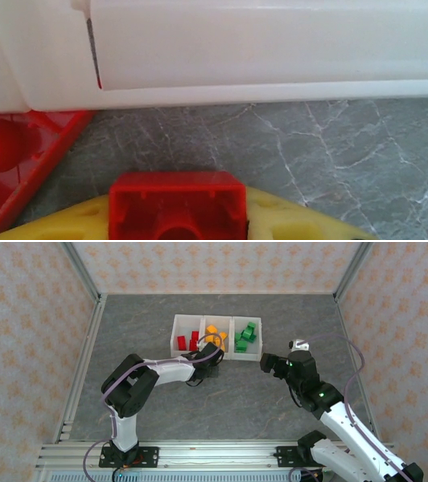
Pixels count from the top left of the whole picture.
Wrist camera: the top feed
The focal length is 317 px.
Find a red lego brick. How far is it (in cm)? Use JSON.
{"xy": [177, 217], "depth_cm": 7.2}
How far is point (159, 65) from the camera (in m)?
0.06
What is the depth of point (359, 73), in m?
0.07
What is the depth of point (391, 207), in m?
0.10
